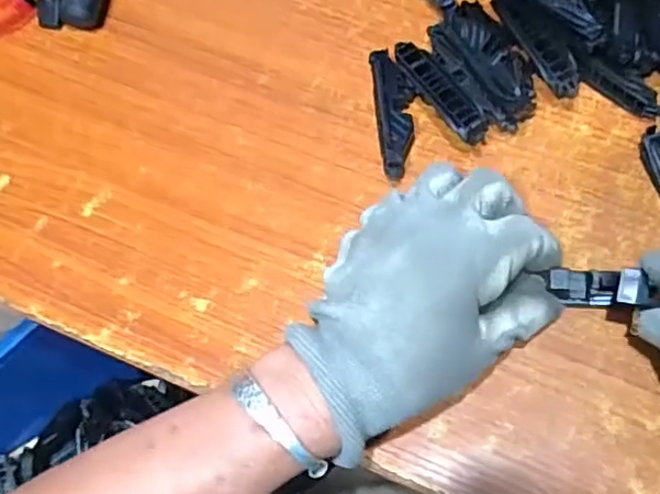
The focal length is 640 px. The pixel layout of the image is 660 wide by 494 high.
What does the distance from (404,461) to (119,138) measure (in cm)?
25.1

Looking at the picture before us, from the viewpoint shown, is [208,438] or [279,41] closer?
[208,438]

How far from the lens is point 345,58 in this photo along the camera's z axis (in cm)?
41.2

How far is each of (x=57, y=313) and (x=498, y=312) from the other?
0.237 meters

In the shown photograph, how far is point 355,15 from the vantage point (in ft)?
1.391

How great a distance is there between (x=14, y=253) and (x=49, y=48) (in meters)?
0.140

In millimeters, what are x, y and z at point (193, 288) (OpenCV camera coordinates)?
(-71, 24, 361)

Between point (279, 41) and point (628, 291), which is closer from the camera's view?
point (628, 291)

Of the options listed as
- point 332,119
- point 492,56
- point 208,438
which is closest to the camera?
point 208,438

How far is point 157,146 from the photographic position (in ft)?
1.312

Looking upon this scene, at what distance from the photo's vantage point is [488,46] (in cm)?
36.1

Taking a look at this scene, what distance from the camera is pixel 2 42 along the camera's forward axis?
18.04 inches

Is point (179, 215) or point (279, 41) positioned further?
point (279, 41)

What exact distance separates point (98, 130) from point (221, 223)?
101 mm

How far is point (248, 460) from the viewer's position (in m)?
0.262

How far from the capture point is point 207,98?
41.2 cm

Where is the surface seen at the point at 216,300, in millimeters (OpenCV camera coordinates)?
(-59, 30, 356)

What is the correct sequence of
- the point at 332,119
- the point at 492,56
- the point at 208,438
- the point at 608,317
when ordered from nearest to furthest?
the point at 208,438
the point at 608,317
the point at 492,56
the point at 332,119

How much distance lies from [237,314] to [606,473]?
0.206 meters

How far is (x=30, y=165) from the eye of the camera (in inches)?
16.28

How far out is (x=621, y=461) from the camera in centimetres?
28.0

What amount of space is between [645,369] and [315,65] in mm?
265

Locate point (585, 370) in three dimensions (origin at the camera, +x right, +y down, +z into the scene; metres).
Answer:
(0.129, 0.062, 0.302)
